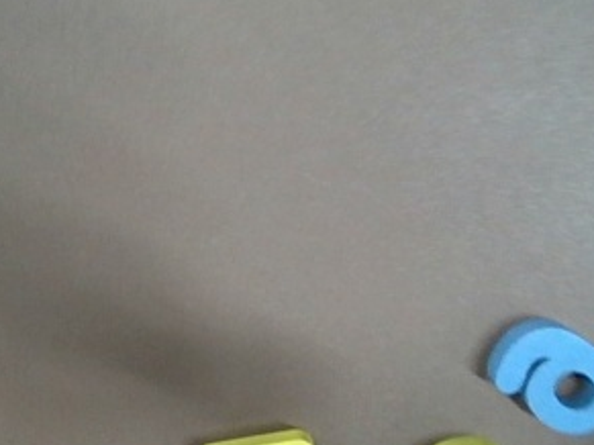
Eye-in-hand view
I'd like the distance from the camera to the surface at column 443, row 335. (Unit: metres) The distance from the camera to the surface at column 443, row 335 is 0.211 m.
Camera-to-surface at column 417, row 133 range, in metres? The scene depth at the surface at column 417, row 133 is 0.202 m.
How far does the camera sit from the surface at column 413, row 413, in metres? From the lens, the surface at column 413, row 413 is about 0.215 m away.
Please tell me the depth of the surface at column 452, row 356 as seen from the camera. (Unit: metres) From the viewpoint of this photo, the surface at column 452, row 356 is 0.212 m away.
